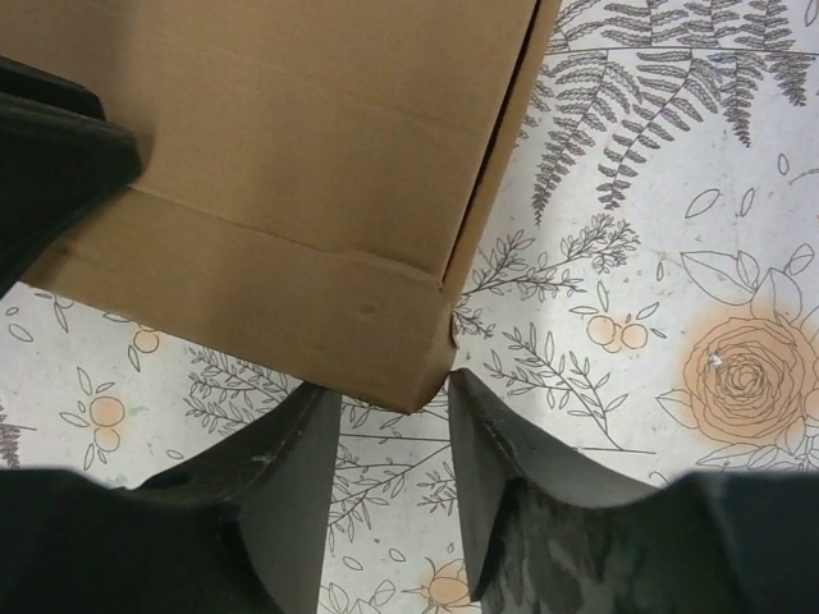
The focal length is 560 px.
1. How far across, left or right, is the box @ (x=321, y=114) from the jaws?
left: 17 mm
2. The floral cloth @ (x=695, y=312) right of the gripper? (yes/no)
yes
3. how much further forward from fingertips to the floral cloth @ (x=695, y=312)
approx. 30 mm
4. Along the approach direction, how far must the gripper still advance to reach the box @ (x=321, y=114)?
approx. 38 mm
